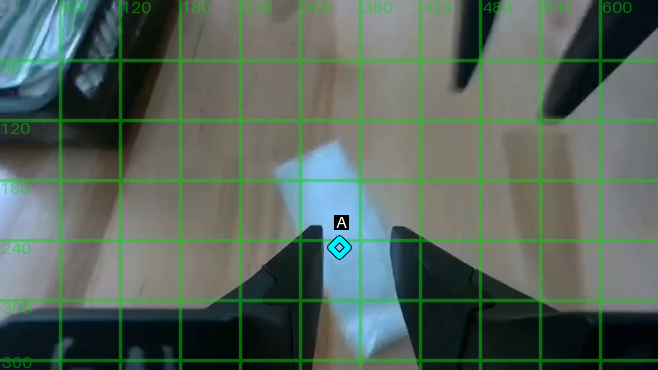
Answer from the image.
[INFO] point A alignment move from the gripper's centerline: 0.01 m to the left / 0.01 m down
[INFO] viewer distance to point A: 0.13 m
